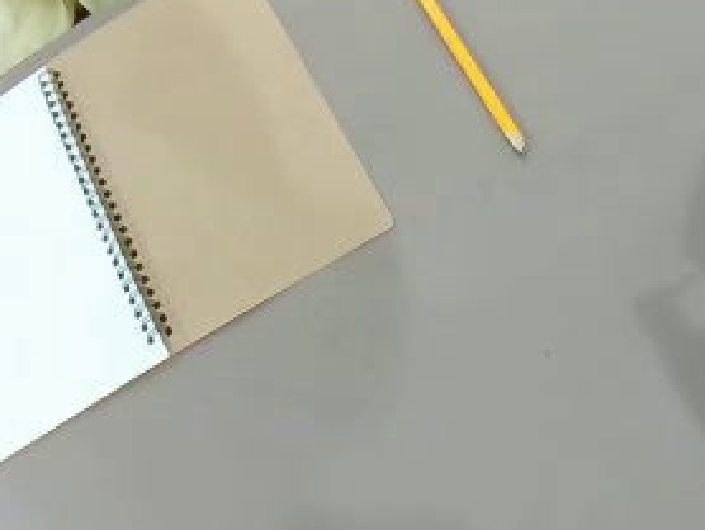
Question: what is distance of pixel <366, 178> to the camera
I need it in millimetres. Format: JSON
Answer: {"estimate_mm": 489}

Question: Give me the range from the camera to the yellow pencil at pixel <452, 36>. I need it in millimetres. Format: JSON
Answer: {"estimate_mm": 493}

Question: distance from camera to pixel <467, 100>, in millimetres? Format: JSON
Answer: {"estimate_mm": 487}

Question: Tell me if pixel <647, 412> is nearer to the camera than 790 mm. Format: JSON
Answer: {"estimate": true}

